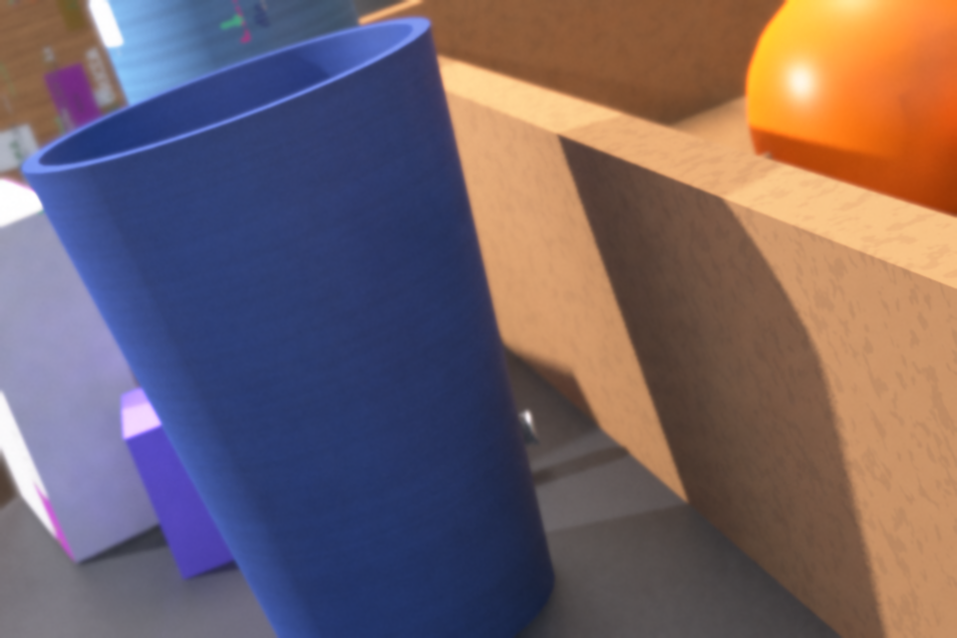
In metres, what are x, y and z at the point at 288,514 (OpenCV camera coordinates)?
(-0.032, 0.033, 0.298)

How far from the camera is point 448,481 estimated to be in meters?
0.300

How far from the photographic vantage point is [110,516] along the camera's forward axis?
42.2cm

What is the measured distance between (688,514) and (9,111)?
9.723 feet

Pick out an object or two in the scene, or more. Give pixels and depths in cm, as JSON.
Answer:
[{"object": "cup", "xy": [317, 332], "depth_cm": 28.4}]

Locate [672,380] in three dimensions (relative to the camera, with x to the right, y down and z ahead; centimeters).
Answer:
(3.5, 1.1, 31.8)

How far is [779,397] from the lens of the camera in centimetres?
26.2

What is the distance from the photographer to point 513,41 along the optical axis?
618 mm

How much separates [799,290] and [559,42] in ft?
1.306

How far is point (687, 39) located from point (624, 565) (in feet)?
1.124

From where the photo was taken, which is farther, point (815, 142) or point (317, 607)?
point (815, 142)

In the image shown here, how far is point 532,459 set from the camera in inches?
15.36

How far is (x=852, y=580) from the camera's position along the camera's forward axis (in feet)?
0.859

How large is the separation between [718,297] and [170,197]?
0.085 meters

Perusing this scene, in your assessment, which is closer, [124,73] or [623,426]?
[623,426]

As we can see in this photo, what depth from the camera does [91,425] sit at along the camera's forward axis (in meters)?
0.418

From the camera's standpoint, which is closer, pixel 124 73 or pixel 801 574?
pixel 801 574

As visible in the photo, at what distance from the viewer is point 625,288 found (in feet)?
1.066
